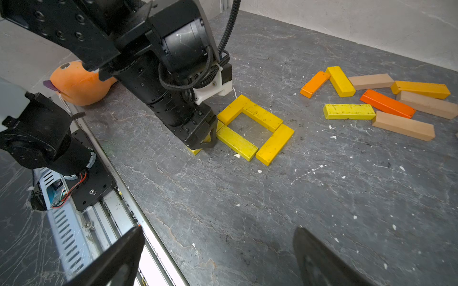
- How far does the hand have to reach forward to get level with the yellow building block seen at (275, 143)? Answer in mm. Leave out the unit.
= 218
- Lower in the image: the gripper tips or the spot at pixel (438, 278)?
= the spot at pixel (438, 278)
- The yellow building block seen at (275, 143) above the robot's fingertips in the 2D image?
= yes
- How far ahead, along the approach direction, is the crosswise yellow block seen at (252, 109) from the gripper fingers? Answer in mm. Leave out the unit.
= 296
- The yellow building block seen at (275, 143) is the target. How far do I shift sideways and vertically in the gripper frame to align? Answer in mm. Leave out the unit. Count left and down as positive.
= (-106, 53)
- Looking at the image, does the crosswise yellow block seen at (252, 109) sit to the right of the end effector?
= yes
